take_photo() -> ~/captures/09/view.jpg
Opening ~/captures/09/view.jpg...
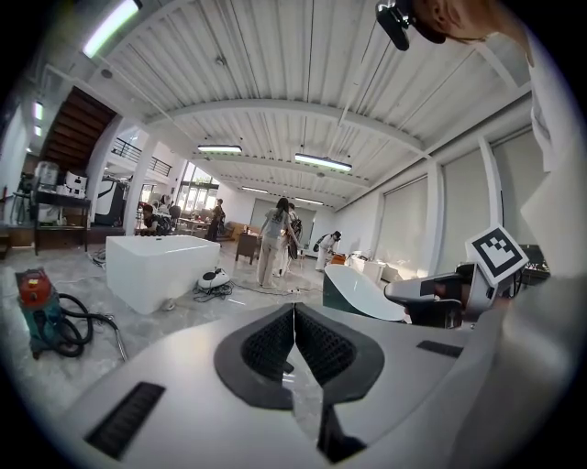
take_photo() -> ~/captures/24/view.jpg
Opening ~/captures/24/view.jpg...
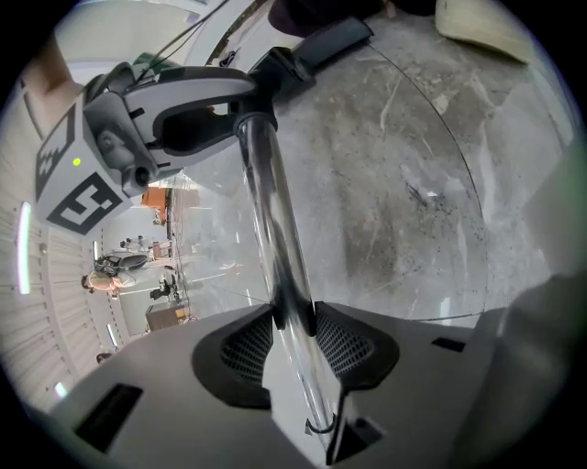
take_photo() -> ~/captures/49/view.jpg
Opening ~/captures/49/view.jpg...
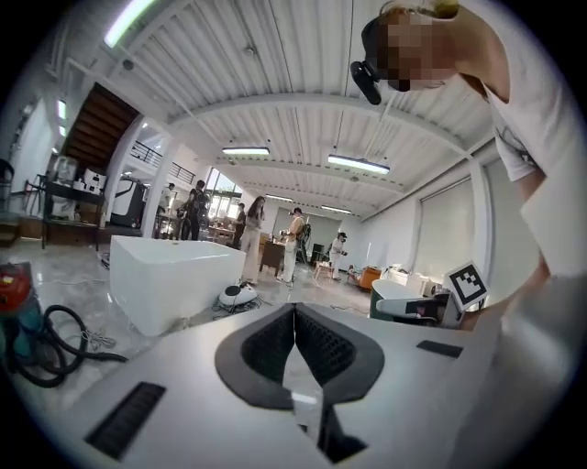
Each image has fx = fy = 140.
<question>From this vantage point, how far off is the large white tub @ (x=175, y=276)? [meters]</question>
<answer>0.81 m</answer>
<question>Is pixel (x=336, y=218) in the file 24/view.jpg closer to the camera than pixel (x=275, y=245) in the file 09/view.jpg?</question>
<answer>yes</answer>
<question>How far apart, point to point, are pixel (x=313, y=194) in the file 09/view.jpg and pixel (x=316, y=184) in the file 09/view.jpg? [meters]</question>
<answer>0.54 m</answer>
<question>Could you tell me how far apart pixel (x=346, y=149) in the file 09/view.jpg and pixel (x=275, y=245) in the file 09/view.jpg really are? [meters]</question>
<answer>2.41 m</answer>
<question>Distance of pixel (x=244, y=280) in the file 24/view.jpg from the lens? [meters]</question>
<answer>0.28 m</answer>
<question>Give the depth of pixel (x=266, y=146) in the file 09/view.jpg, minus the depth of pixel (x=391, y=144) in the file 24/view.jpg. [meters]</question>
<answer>2.90 m</answer>
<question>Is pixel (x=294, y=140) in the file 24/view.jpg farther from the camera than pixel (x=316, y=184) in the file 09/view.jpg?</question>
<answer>no</answer>
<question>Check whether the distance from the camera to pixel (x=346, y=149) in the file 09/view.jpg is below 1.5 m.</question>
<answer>no</answer>
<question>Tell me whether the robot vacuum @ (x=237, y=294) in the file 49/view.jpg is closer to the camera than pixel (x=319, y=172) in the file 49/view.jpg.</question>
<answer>yes</answer>
